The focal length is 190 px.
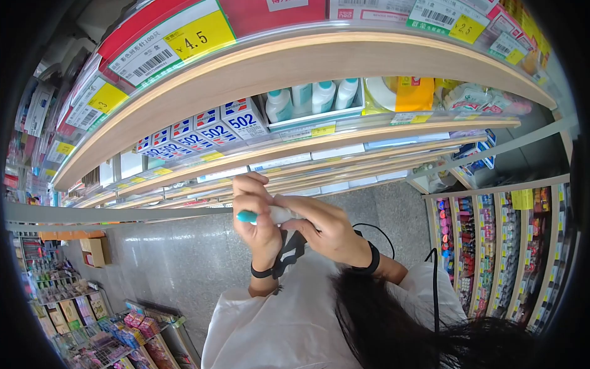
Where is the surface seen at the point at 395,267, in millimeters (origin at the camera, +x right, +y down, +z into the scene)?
(185, 153, 293)

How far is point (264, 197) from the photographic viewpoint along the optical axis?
0.693 feet

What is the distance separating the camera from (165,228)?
4.784ft

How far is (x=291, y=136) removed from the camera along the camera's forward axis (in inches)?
10.62

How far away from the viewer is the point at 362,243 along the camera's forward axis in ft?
0.86

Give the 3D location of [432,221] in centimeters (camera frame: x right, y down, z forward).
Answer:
(108.6, 29.7, 120.9)

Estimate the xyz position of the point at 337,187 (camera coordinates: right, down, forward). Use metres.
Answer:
(0.278, 0.019, 1.235)

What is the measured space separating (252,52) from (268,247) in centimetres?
20.8

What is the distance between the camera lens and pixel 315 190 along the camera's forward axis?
1216mm

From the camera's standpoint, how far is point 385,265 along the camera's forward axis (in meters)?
0.29

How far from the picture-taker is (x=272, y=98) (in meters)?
0.21

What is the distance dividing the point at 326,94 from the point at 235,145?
0.15 m

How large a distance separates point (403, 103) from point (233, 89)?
261 mm

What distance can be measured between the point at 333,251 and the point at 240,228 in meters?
0.12

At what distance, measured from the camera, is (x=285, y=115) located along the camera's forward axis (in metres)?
0.26

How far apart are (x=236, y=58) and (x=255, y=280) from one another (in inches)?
12.84

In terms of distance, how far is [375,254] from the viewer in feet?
0.90
